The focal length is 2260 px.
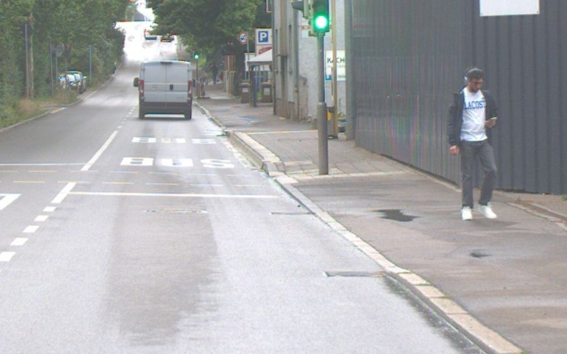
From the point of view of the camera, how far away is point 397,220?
1016 inches

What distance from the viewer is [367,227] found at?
25.1 meters

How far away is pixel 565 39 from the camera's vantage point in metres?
30.4

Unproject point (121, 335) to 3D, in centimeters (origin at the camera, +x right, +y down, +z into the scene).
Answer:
(-101, 99, 1409)

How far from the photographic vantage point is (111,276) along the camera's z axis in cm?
1843

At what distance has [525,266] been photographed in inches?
778

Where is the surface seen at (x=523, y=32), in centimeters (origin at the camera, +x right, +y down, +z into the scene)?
(327, -196, 3086)

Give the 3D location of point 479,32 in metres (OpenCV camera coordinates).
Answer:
(2.73, -2.00, 31.57)

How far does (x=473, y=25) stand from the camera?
3238cm

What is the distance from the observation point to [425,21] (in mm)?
38148

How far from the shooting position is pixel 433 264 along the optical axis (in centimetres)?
1964

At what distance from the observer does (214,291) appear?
1708cm
